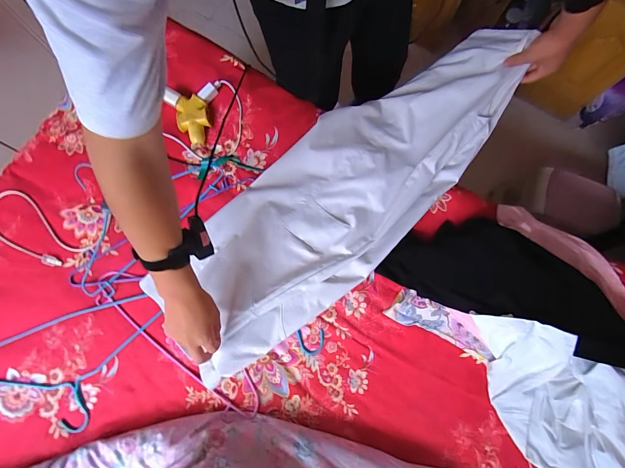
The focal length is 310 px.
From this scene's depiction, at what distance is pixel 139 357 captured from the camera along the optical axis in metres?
0.627

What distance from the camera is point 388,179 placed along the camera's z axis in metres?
0.652

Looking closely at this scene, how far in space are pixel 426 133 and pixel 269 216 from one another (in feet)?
1.255

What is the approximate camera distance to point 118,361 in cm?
62.4

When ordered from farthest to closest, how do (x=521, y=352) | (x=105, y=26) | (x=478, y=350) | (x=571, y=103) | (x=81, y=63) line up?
(x=571, y=103) → (x=478, y=350) → (x=521, y=352) → (x=81, y=63) → (x=105, y=26)

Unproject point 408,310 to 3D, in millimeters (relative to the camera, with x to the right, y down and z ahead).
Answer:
(194, 154, 617)

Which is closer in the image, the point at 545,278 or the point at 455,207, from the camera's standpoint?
the point at 545,278

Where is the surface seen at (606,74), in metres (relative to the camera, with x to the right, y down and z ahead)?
(1.069, -0.580, 1.091)

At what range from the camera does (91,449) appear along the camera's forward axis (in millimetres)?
556

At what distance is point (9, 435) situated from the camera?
0.589 metres

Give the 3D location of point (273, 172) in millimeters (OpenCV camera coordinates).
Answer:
(-86, -137, 681)

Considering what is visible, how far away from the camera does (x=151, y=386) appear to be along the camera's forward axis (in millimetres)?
616

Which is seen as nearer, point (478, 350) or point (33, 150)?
point (478, 350)

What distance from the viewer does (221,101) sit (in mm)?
723

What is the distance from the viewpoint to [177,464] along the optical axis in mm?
518

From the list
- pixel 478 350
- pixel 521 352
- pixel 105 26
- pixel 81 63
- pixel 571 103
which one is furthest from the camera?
pixel 571 103

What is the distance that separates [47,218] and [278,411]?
63.9 centimetres

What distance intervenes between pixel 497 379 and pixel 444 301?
0.568ft

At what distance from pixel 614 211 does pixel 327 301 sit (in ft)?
3.582

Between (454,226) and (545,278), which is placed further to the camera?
(454,226)

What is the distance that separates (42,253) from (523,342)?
0.951 metres

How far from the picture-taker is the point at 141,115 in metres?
0.313

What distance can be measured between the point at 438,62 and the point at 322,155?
0.353m
